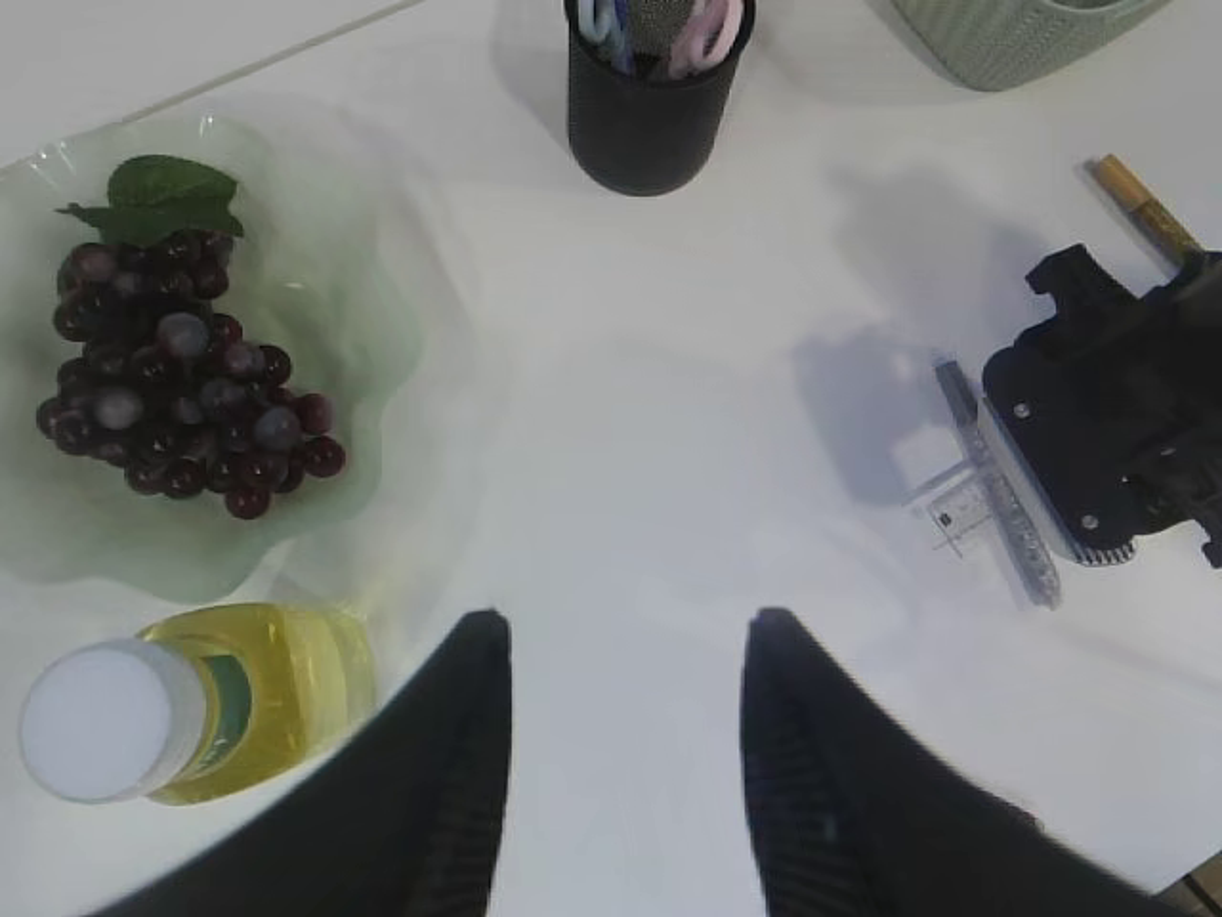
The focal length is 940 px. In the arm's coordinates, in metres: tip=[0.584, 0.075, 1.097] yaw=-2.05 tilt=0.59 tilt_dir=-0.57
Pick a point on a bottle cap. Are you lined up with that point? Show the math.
Bottle cap: at (117, 711)
Spot straight below the gripper: (577, 643)
Gap right in the picture ≈ -0.120 m
Gap up in the picture ≈ -0.015 m
Picture right, in the arm's axes = (cos(yaw), sin(yaw)) = (cos(-2.05), sin(-2.05)) = (-0.461, -0.887)
Picture up, in the arm's axes = (-sin(yaw), cos(yaw)) = (0.887, -0.461)
Move = gap right · picture right + gap up · picture up = -0.120 · (-0.461, -0.887) + (-0.015) · (0.887, -0.461) = (0.042, 0.113) m
Goal = tip + move = (0.584, 0.075) + (0.042, 0.113) = (0.626, 0.188) m
Length of the move = √(0.042² + 0.113²) = 0.121 m
Lined up (within 0.02 m)? 0.121 ≥ 0.02, so no
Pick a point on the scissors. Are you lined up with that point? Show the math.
Scissors: at (701, 46)
Spot straight below the gripper: (577, 643)
Gap right in the picture ≈ 0.047 m
Gap up in the picture ≈ 0.252 m
Picture right, in the arm's axes = (cos(yaw), sin(yaw)) = (cos(-2.05), sin(-2.05)) = (-0.461, -0.887)
Picture up, in the arm's axes = (-sin(yaw), cos(yaw)) = (0.887, -0.461)
Move = gap right · picture right + gap up · picture up = 0.047 · (-0.461, -0.887) + 0.252 · (0.887, -0.461) = (0.202, -0.158) m
Goal = tip + move = (0.584, 0.075) + (0.202, -0.158) = (0.786, -0.083) m
Length of the move = √(0.202² + (-0.158)²) = 0.256 m
Lined up (within 0.02 m)? 0.256 ≥ 0.02, so no
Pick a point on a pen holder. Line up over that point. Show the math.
Pen holder: at (642, 132)
Spot straight below the gripper: (577, 643)
Gap right in the picture ≈ 0.025 m
Gap up in the picture ≈ 0.233 m
Picture right, in the arm's axes = (cos(yaw), sin(yaw)) = (cos(-2.05), sin(-2.05)) = (-0.461, -0.887)
Picture up, in the arm's axes = (-sin(yaw), cos(yaw)) = (0.887, -0.461)
Move = gap right · picture right + gap up · picture up = 0.025 · (-0.461, -0.887) + 0.233 · (0.887, -0.461) = (0.195, -0.130) m
Goal = tip + move = (0.584, 0.075) + (0.195, -0.130) = (0.779, -0.055) m
Length of the move = √(0.195² + (-0.130)²) = 0.234 m
Lined up before the move (within 0.02 m)? 0.234 ≥ 0.02, so no
